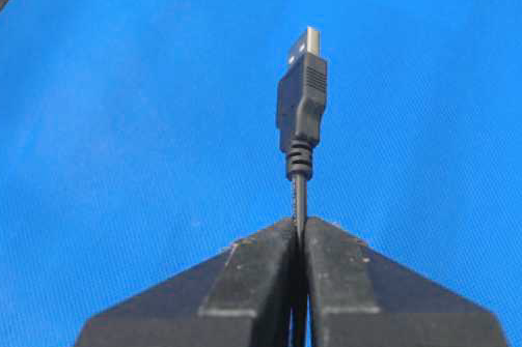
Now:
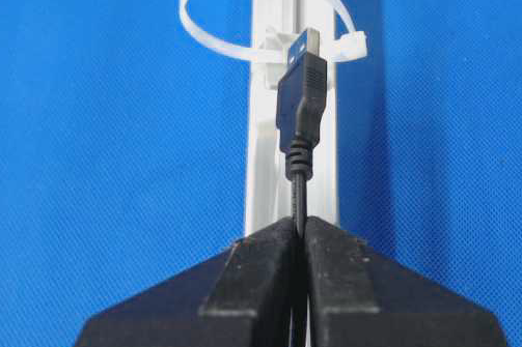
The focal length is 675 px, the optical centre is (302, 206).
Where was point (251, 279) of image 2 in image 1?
on the gripper
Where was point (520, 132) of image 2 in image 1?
out of view
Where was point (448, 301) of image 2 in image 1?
on the gripper
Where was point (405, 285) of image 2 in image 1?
on the gripper
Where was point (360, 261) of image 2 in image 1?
on the gripper
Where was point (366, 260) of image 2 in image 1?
on the gripper
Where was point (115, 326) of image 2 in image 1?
on the gripper
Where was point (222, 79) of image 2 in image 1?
out of view
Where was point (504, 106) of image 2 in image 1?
out of view
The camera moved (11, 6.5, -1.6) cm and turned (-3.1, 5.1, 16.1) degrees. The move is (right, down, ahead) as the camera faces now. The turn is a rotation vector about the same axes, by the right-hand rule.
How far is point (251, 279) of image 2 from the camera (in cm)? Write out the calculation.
Same point in image 1: it moves with the camera, so can't triangulate
Estimated depth: about 11.1 cm
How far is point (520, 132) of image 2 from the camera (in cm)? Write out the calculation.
Same point in image 1: out of view, so can't triangulate
Estimated depth: about 25.6 cm
